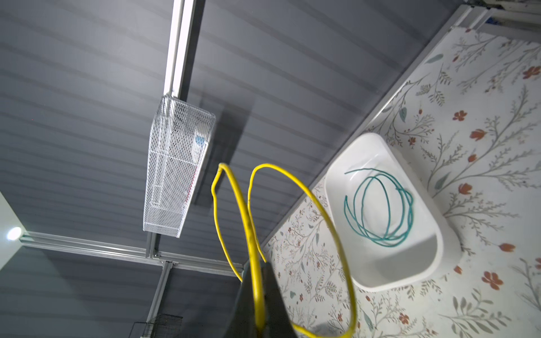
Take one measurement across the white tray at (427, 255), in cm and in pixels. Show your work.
True size ≈ 23.9 cm
Edges: (362, 134), (413, 282)
Size in the image = √((413 − 362)² + (282 − 134)²) = 157 px
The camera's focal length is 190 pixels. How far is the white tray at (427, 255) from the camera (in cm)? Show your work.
Distance = focal length × true size ÷ size in the image = 190 × 23.9 ÷ 157 = 28.9 cm
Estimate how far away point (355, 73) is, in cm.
42.5
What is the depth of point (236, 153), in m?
0.557
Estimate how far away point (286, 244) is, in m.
0.660
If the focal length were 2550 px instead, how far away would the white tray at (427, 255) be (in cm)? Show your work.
Distance = focal length × true size ÷ size in the image = 2550 × 23.9 ÷ 157 = 388.2 cm
